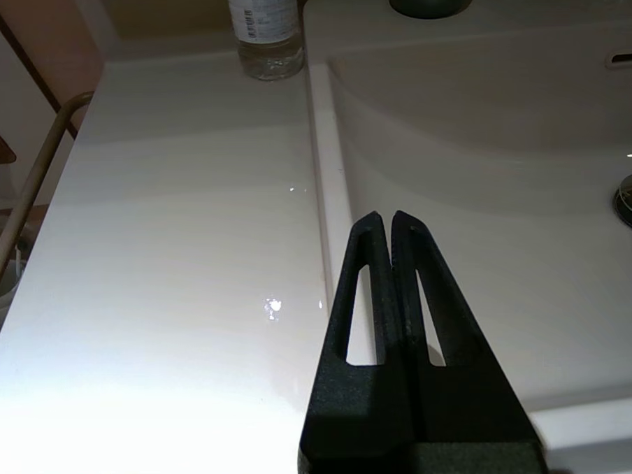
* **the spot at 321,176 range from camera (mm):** 293
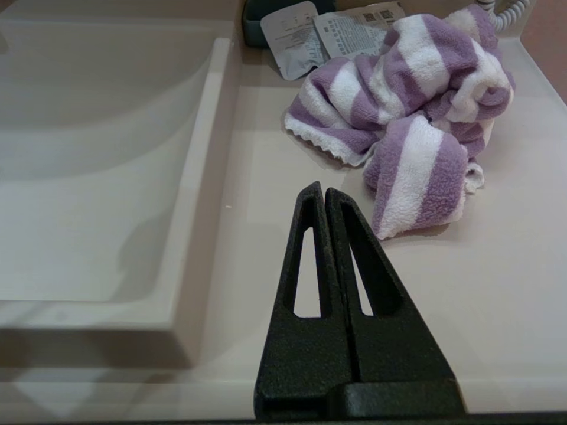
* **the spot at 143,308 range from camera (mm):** 204
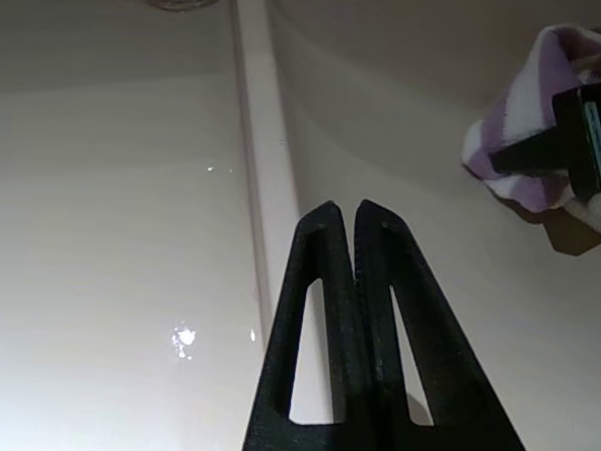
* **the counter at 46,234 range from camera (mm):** 341
